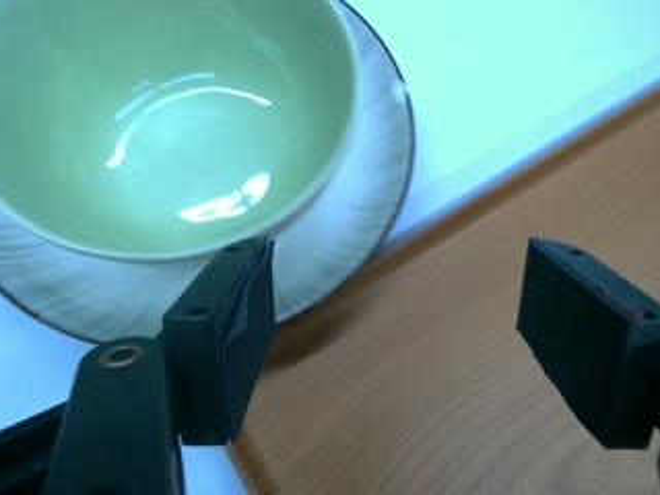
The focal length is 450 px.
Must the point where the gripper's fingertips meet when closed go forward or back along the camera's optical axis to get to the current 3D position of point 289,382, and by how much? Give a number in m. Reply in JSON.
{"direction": "forward", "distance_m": 0.068}

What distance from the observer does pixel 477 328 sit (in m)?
0.19

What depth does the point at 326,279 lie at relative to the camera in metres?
0.17

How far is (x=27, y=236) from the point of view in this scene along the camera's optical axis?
18.7 centimetres

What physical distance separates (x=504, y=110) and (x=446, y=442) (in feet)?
0.53

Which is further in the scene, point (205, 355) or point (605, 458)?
point (605, 458)

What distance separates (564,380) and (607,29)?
247 millimetres

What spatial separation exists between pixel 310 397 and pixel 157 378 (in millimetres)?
124

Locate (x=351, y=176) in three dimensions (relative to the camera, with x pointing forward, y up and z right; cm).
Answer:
(20.0, 3.2, 1.0)

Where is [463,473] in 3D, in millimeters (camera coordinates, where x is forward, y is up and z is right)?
(172, -89, 52)

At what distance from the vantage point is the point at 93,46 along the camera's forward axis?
17.9 centimetres

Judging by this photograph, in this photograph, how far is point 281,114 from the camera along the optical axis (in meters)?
0.21

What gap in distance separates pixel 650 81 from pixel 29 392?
332 millimetres

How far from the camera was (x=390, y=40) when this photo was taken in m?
0.23

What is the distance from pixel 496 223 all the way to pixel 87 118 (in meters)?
0.18

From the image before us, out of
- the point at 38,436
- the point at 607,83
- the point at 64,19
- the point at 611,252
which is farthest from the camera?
the point at 607,83

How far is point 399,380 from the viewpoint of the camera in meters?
0.18

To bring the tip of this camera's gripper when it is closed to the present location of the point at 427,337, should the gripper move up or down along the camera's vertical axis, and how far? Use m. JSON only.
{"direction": "down", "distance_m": 0.030}

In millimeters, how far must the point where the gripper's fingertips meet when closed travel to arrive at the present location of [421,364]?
85

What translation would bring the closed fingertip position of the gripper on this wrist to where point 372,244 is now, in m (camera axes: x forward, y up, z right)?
(0.059, 0.009, 0.000)

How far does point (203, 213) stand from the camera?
0.20m

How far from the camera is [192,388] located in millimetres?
72

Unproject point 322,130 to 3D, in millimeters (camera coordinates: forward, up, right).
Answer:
(190, 49, -3)

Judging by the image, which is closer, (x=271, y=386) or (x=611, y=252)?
(x=271, y=386)

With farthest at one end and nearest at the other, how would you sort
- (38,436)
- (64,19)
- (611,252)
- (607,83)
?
(607,83)
(611,252)
(64,19)
(38,436)

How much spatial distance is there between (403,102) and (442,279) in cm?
7.9

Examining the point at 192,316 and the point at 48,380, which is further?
the point at 48,380
